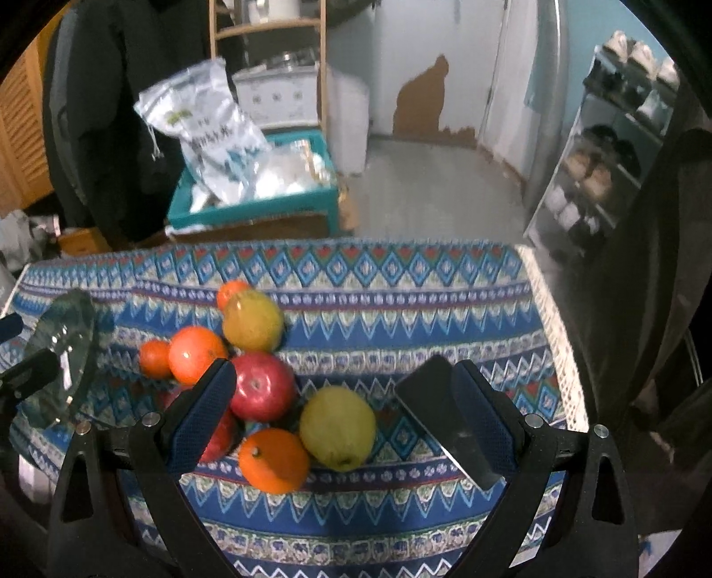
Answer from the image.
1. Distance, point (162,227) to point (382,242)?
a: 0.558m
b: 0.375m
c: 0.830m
c: 0.830m
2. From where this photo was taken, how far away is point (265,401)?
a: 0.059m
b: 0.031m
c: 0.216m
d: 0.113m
c: 0.216m
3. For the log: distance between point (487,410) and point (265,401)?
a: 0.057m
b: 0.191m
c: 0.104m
b: 0.191m
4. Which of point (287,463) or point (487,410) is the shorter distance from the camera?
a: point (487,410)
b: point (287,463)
a: point (487,410)
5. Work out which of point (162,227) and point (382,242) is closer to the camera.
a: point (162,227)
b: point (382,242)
b: point (382,242)
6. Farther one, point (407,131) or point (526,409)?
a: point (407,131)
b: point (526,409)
a: point (407,131)
